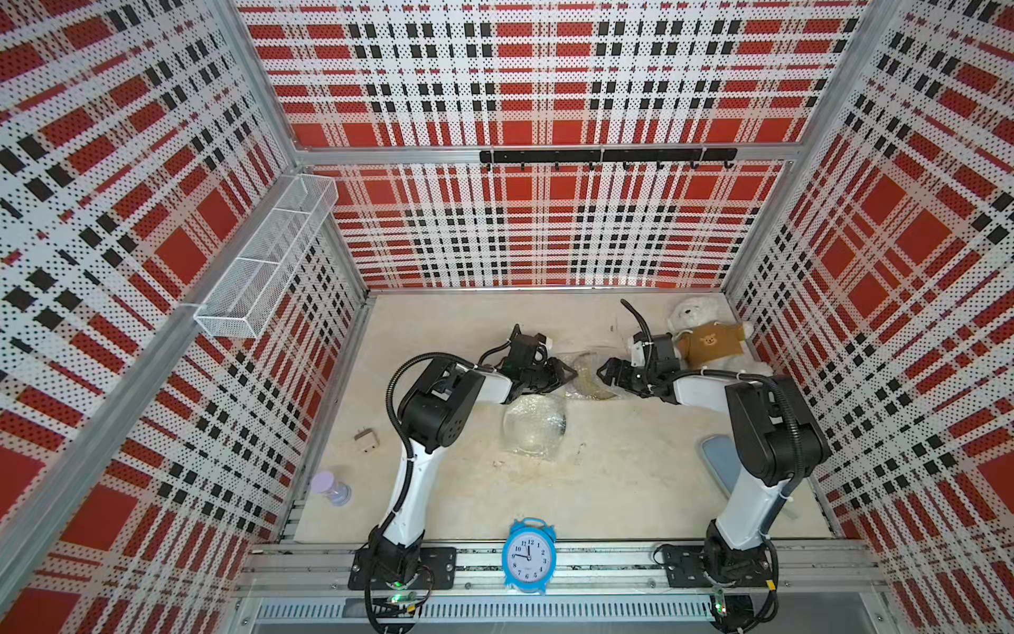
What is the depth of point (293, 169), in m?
0.900
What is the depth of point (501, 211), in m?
1.070
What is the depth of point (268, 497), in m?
0.831
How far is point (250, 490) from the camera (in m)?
0.778
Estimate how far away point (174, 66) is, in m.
0.623
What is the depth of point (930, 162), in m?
0.642
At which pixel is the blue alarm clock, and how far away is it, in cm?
(529, 545), 75.2 cm
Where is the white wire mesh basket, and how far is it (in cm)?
(238, 305), 69.4 cm
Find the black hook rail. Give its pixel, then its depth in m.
(694, 157), 0.903 m
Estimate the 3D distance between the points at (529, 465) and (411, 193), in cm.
74.6
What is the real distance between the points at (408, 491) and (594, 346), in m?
0.649
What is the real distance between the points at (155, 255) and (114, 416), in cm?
24.2
